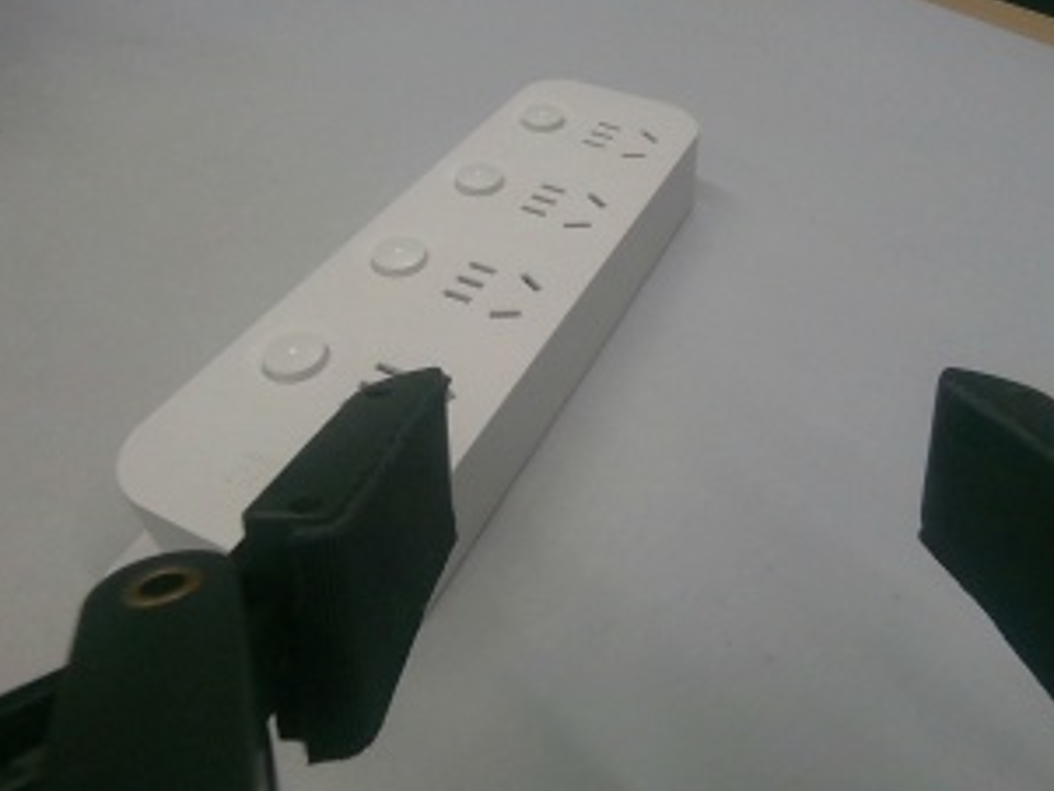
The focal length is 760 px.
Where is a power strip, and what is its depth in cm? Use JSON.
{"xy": [477, 288], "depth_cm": 19.8}
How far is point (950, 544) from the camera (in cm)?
9.3
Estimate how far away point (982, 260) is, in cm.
27.3
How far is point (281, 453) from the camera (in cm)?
16.0
